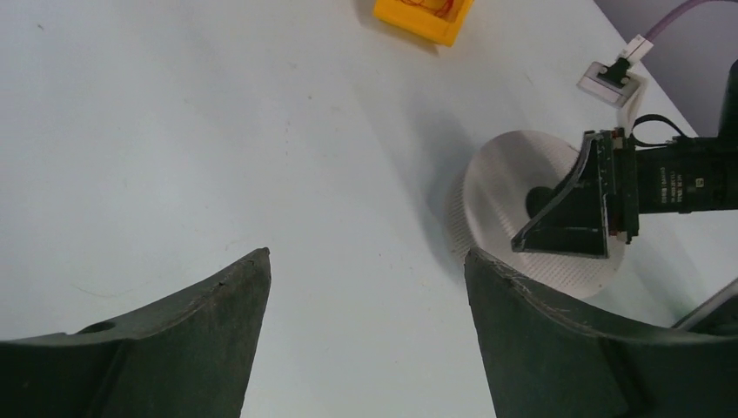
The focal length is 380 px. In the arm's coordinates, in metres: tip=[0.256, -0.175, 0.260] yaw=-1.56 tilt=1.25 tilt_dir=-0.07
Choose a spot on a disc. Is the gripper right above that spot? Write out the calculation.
Disc: at (508, 187)
Going straight down, the gripper lands at: (314, 318)
Offset right in the picture ~ 0.201 m
Offset up in the picture ~ 0.135 m
Picture right, in the arm's axes = (cos(yaw), sin(yaw)) = (cos(-1.56), sin(-1.56)) = (0.011, -1.000)
Picture up, in the arm's axes = (-sin(yaw), cos(yaw)) = (1.000, 0.011)
Move = offset right * picture right + offset up * picture up = 0.201 * (0.011, -1.000) + 0.135 * (1.000, 0.011) = (0.137, -0.200) m
Goal = tip + move = (0.256, -0.175) + (0.137, -0.200) = (0.393, -0.375) m
Length of the move = sqrt(0.137**2 + (-0.200)**2) = 0.242 m
Lined up (within 0.02 m)? 0.242 >= 0.02, so no
